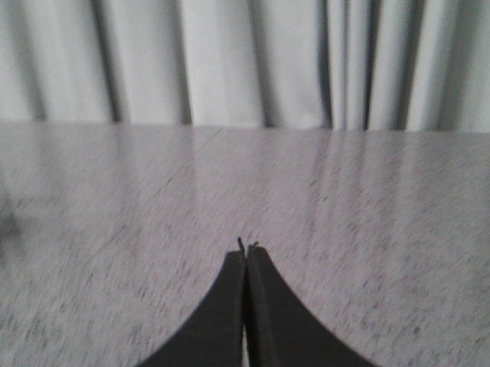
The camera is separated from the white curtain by 59.0 centimetres.
